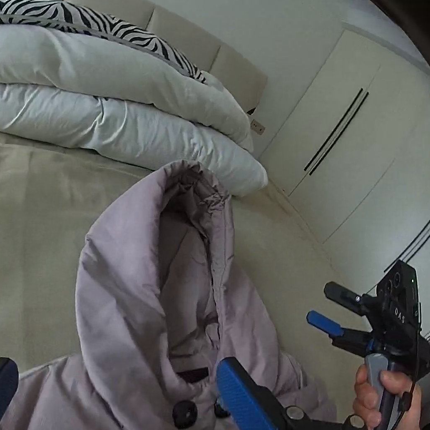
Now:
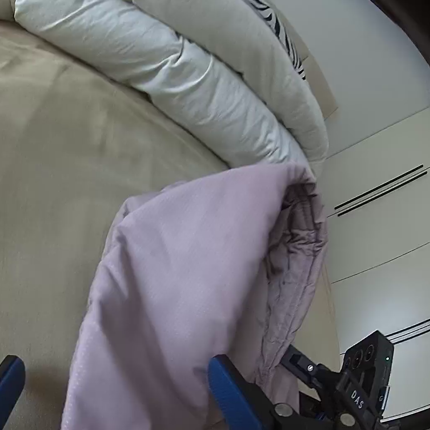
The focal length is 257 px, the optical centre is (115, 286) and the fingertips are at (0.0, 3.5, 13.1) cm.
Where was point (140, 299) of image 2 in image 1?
[105, 261]
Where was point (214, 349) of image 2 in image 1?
[148, 270]
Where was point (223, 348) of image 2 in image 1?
[154, 269]
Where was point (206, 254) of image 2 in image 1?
[129, 229]
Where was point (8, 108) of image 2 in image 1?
[10, 193]
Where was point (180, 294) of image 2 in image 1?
[124, 252]
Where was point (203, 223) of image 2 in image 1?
[124, 215]
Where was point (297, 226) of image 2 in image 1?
[205, 195]
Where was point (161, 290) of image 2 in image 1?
[114, 255]
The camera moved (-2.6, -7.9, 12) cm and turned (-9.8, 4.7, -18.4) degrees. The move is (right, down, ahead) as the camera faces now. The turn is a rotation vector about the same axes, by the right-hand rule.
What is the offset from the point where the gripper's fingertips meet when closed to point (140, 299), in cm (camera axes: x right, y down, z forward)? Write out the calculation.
Match in image 1: (105, 261)
Lens distortion: small
Corrected for the turn = (105, 261) rotated by (9.8, -4.7, 18.4) degrees = (99, 210)
Disparity in y = 210 - 299 = -89 px
Pixels from centre = 210 - 286 = -76 px
Depth = (focal length * move down - pixels from centre * move ahead) / disparity = (257 * (-7.9) - (-76) * 12) / (-89) = (-2030.3 - (-912)) / (-89) = -1118.3 / (-89) = 12.6 cm
Right of the camera = (x - centre x) * depth / focal length = (140 - 115) * 12.6 / 257 = 1.2 cm
Down from the camera = (y - centre y) * depth / focal length = (299 - 286) * 12.6 / 257 = 0.6 cm
Offset = (right, down, depth) - fingertips = (1.2, 0.6, 12.6) - (0.0, 3.5, 13.1) = (1.2, -2.9, -0.5) cm
If I closed now, would that point be between the fingertips? no
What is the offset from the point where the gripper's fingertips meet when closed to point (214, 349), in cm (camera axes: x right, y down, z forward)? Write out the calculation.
Match in image 1: (148, 270)
Lens distortion: large, but it has little effect on this depth
Corrected for the turn = (148, 270) rotated by (9.8, -4.7, 18.4) degrees = (138, 234)
Disparity in y = 234 - 349 = -115 px
Pixels from centre = 234 - 286 = -52 px
Depth = (focal length * move down - pixels from centre * move ahead) / disparity = (257 * (-7.9) - (-52) * 12) / (-115) = (-2030.3 - (-624)) / (-115) = -1406.3 / (-115) = 12.2 cm
Right of the camera: about 5.1 cm
Down from the camera: about 3.3 cm
Offset = (right, down, depth) - fingertips = (5.1, 3.3, 12.2) - (0.0, 3.5, 13.1) = (5.1, -0.2, -0.9) cm
If I closed now, would that point be between the fingertips? no
